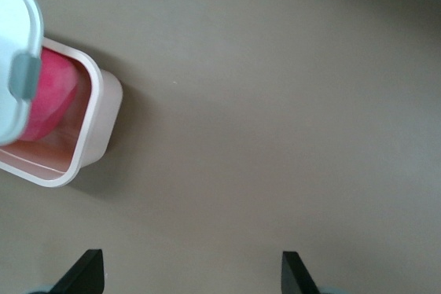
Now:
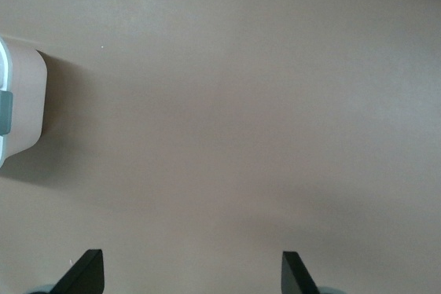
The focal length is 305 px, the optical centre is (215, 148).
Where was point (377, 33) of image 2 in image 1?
[438, 106]
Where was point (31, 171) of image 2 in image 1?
[89, 183]
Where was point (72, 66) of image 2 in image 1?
[145, 95]
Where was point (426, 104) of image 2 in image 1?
out of view
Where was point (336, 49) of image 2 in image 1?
[394, 115]
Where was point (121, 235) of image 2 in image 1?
[159, 257]
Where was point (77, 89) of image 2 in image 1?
[145, 116]
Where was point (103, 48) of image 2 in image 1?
[175, 83]
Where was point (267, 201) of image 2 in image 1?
[306, 250]
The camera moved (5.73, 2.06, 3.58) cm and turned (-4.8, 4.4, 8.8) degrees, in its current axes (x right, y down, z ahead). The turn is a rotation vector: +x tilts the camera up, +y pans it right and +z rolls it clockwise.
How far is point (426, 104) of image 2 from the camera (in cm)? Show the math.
Match in image 1: out of view, so can't triangulate
Estimated depth ≈ 53.8 cm
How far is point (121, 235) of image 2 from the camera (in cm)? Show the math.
Match in image 1: (159, 257)
Lens distortion: small
Without the rotation = (159, 257) rotated by (4.8, -4.4, -8.8) degrees = (152, 239)
Disparity in x = 152 - 121 = 31 px
Pixels from centre = 152 - 215 = -63 px
Depth = (focal length · move right - pixels from centre · move ahead) / disparity = (305 · 5.73 - (-63) · 3.58) / 31 = (1747.65 - (-225.54)) / 31 = 1973.19 / 31 = 63.7 cm
